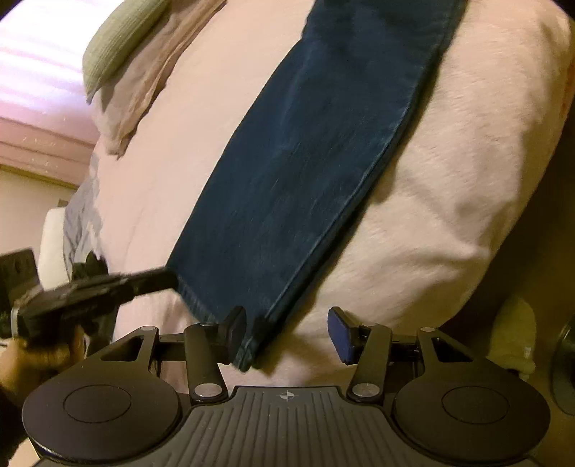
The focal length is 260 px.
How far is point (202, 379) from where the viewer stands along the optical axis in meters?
0.060

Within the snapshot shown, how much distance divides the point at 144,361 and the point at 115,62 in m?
0.841

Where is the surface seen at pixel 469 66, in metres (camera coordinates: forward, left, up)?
(0.105, -0.115, 0.113)

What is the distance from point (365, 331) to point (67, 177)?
230.8cm

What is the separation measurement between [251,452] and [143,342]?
5.4cm

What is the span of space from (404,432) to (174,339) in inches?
3.09

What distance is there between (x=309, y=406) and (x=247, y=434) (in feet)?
0.050

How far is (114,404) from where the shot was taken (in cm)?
4.5

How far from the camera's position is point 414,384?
5.6 cm

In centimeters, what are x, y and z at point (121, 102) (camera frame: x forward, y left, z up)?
(51.1, 41.2, 37.6)

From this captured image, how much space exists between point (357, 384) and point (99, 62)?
0.915m

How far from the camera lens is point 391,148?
0.442ft

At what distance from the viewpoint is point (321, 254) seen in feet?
0.505

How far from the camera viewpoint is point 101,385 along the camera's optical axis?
0.163 feet

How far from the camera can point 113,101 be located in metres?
0.530

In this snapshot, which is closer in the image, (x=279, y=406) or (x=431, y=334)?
(x=279, y=406)

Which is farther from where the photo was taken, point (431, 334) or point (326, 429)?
point (431, 334)

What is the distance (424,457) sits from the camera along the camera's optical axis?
34 mm

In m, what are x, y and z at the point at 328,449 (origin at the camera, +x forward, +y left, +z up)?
(0.039, -0.008, -0.037)

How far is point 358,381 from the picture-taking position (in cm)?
6.1
